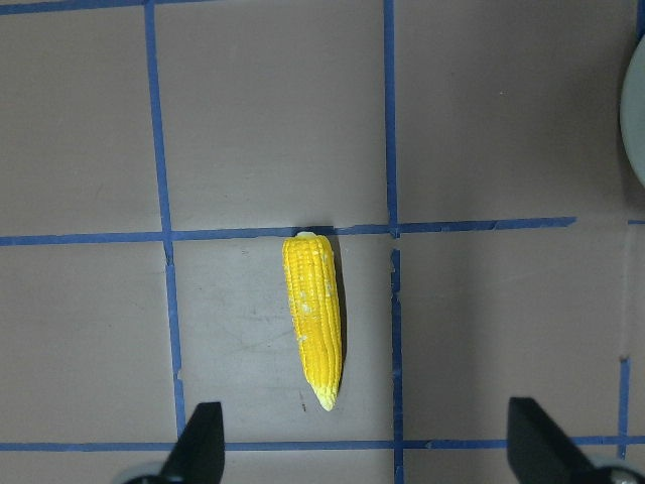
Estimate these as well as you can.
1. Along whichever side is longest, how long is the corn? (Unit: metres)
0.186
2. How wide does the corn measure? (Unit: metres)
0.046
